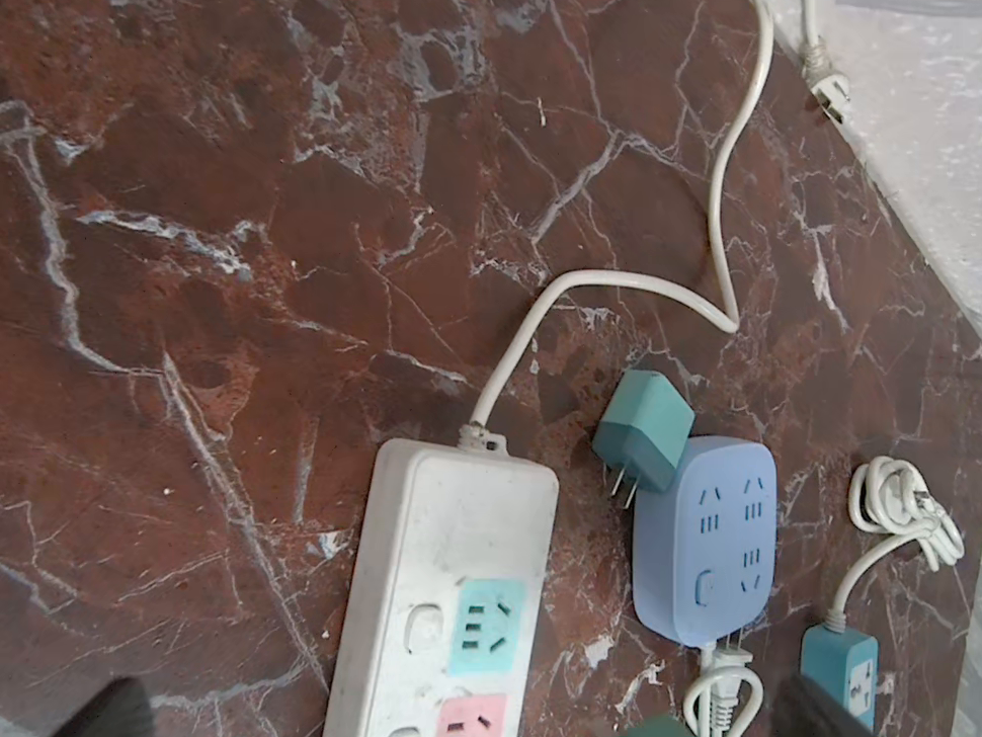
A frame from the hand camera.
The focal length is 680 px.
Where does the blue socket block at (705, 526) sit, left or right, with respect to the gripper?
right

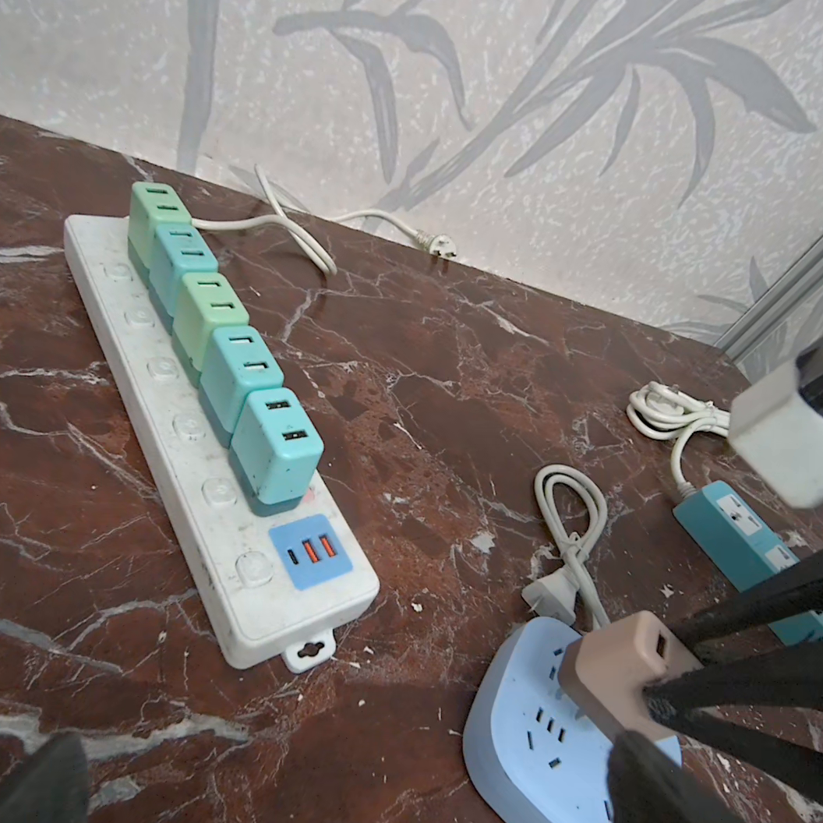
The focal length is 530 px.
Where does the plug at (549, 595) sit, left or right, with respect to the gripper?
right

